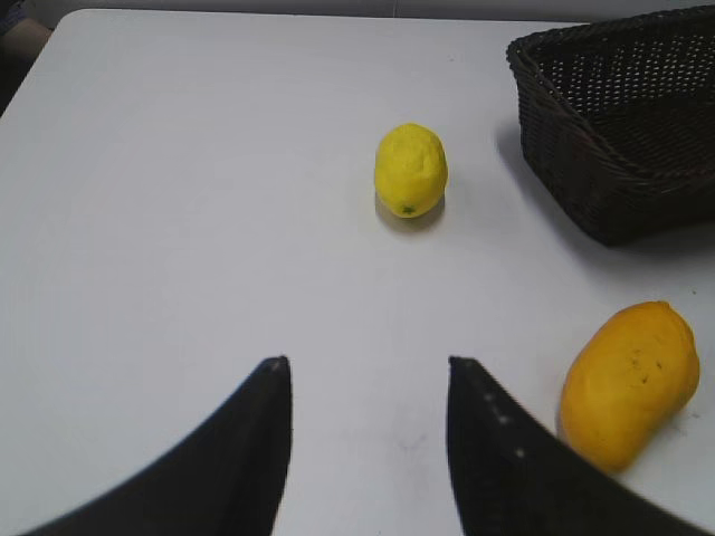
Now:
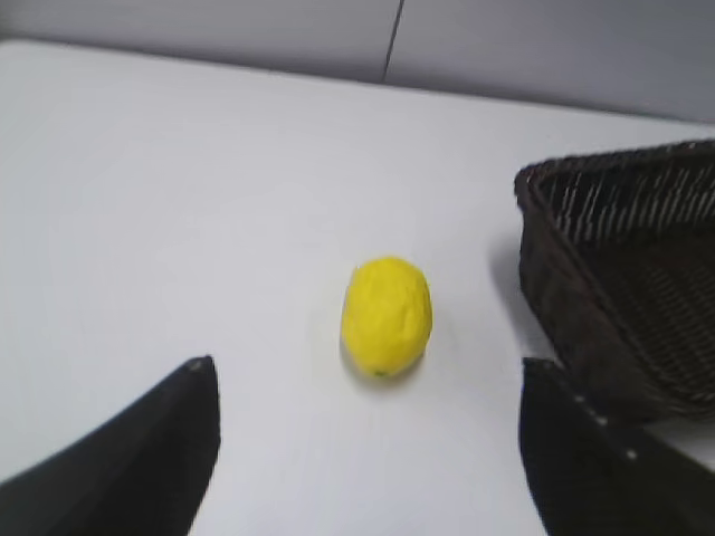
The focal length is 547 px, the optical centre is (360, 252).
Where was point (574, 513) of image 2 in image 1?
on the gripper
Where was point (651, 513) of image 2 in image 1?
on the gripper
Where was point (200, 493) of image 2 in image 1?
on the gripper
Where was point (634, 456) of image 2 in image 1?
on the gripper
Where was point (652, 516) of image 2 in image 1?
on the gripper
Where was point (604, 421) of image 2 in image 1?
on the gripper
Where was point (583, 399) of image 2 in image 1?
on the gripper
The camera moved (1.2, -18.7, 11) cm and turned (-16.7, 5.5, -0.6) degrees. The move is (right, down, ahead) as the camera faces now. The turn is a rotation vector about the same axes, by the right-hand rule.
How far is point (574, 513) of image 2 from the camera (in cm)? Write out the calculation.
Match in image 1: it moves with the camera, so can't triangulate
Depth ≈ 9.3 cm
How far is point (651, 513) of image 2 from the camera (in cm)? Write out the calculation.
Match in image 1: it moves with the camera, so can't triangulate
Depth ≈ 6.9 cm
